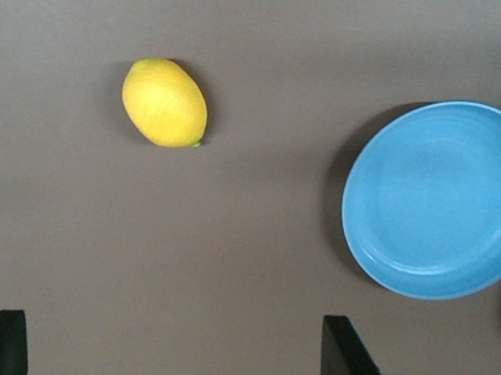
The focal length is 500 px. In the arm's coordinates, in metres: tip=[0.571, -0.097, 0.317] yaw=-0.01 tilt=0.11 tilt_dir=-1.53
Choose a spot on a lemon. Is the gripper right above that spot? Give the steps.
Lemon: at (164, 101)
Spot straight below the gripper: (193, 146)
Gap right in the picture ~ -0.022 m
Gap up in the picture ~ 0.050 m
Picture right, in the arm's axes = (cos(yaw), sin(yaw)) = (cos(-0.01), sin(-0.01)) = (1.000, -0.010)
Picture up, in the arm's axes = (-sin(yaw), cos(yaw)) = (0.010, 1.000)
Move = gap right * picture right + gap up * picture up = -0.022 * (1.000, -0.010) + 0.050 * (0.010, 1.000) = (-0.021, 0.050) m
Target = tip + move = (0.571, -0.097) + (-0.021, 0.050) = (0.550, -0.047) m
Distance to move = sqrt((-0.021)**2 + 0.050**2) = 0.054 m
Lined up (within 0.02 m)? 0.054 >= 0.02, so no
